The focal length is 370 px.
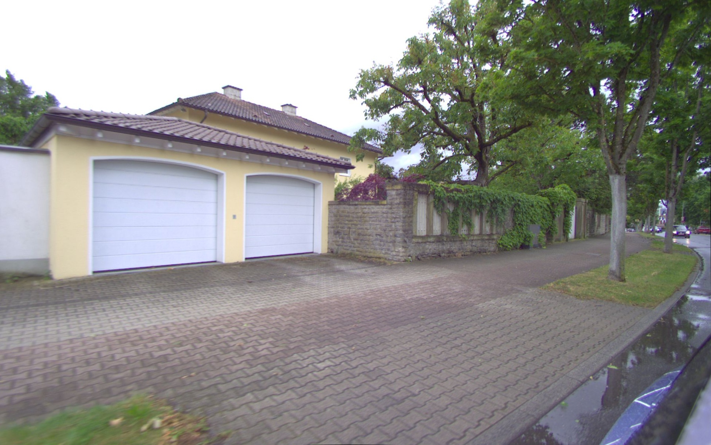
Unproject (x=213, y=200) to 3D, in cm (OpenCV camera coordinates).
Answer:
(-341, -41, 909)

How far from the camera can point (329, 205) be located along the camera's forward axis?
462 inches

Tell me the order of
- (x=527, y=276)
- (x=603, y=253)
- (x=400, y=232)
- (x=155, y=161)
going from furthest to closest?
(x=603, y=253) > (x=400, y=232) > (x=527, y=276) > (x=155, y=161)

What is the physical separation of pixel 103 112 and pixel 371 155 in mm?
22636

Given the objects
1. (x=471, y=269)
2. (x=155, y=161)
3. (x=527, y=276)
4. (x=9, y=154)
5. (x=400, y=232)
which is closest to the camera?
(x=9, y=154)

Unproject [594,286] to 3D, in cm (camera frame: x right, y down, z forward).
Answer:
(499, 134, 753)

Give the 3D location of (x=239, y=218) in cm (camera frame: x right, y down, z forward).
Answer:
(-281, 0, 929)

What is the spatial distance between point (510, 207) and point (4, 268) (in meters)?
14.5

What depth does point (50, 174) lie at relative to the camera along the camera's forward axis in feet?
22.9

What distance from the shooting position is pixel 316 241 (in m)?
11.7

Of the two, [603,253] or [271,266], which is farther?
[603,253]

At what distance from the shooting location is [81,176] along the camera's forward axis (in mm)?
6780

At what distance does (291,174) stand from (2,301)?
670 centimetres

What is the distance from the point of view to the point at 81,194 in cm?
677

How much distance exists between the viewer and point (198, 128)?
1064 cm

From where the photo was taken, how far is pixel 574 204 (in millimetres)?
19736

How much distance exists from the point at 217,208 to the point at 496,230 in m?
9.72

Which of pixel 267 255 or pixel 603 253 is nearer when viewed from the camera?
pixel 267 255

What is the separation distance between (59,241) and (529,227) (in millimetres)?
15288

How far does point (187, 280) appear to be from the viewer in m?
6.90

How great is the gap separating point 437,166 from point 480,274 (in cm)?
1137

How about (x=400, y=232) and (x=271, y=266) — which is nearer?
(x=271, y=266)

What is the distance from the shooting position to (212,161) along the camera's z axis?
28.7 ft
